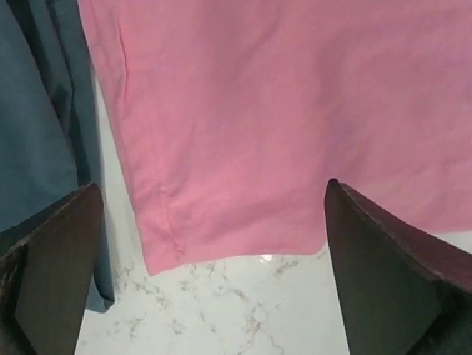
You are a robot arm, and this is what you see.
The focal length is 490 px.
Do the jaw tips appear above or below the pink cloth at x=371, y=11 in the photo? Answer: In the photo, the jaw tips are below the pink cloth at x=371, y=11.
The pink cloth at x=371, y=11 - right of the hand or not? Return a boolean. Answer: true
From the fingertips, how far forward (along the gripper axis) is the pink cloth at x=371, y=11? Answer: Around 118mm to go.
